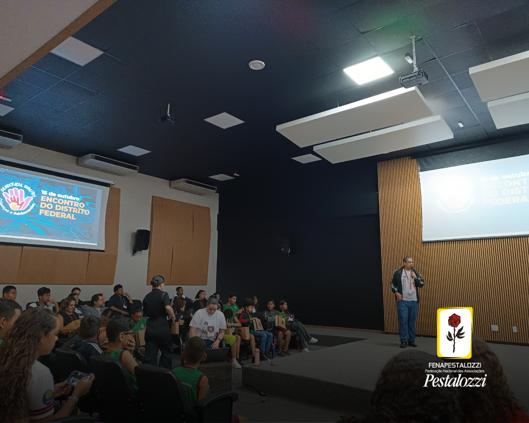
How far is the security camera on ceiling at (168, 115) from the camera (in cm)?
569.1
